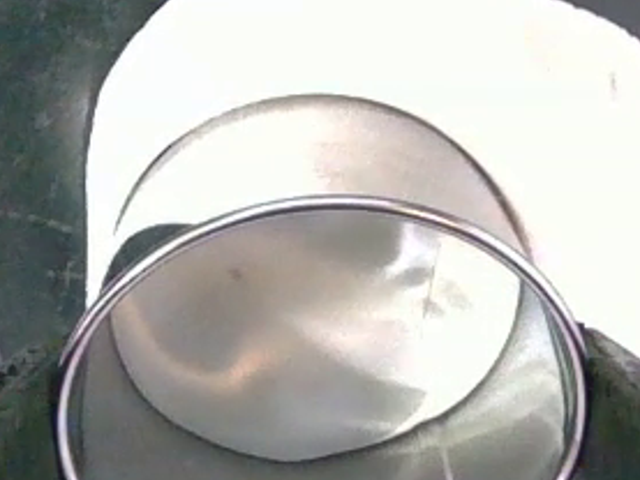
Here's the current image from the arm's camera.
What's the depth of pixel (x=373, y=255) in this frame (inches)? 5.6 inches.
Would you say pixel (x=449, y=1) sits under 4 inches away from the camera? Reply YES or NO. NO.
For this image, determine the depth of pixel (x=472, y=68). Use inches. 5.4 inches.
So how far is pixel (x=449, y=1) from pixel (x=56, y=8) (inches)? 2.1 inches.
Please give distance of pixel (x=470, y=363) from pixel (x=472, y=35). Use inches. 1.9 inches.
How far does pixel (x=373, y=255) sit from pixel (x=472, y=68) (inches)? 1.2 inches.
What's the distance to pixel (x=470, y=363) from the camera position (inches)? 5.9 inches.
